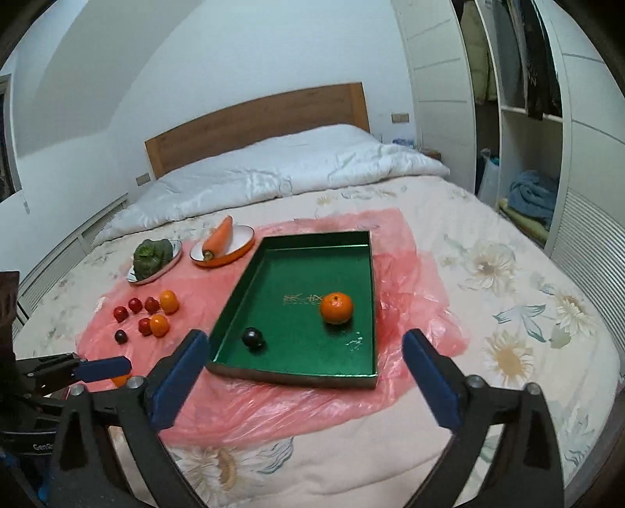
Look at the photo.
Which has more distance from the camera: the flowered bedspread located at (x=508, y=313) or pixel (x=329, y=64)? pixel (x=329, y=64)
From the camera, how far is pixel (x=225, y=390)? 0.261m
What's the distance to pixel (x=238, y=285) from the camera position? 0.393m
